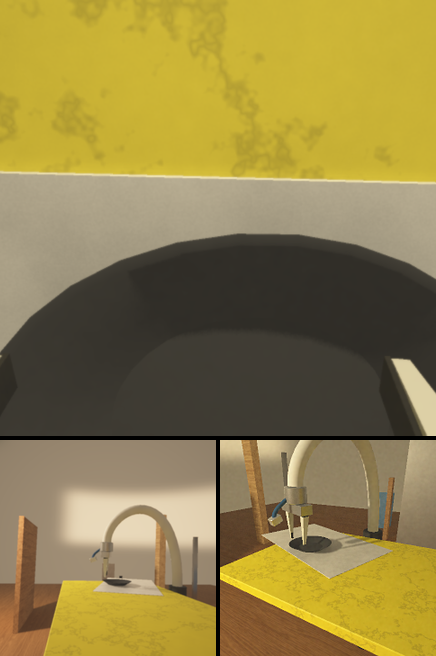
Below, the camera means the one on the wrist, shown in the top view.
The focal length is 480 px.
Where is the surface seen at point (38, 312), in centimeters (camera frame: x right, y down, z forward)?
(-4.6, 2.4, 12.4)

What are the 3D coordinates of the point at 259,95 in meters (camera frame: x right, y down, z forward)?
(0.011, -0.032, 0.124)

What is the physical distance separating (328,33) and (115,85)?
0.055m

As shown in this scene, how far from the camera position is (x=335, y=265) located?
0.121 m

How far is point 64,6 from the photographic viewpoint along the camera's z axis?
0.382ft

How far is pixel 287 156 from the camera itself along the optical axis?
5.13 inches

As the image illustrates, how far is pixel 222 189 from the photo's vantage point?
133 millimetres

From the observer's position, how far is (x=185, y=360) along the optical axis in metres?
0.152

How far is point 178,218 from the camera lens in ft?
0.448

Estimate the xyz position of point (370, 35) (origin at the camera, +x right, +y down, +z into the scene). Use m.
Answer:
(0.038, -0.046, 0.117)

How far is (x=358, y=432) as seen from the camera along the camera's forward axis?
0.537 feet

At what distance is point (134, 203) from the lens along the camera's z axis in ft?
0.443

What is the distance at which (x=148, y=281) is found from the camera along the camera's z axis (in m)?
0.124
